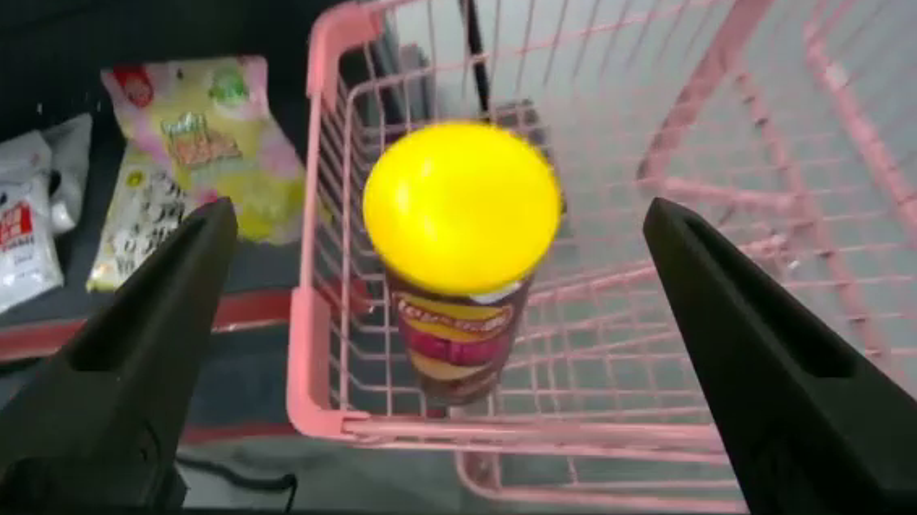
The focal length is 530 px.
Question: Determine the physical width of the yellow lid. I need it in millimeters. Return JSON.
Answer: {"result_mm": 65}

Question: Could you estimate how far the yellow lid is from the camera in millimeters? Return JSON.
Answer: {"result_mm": 174}

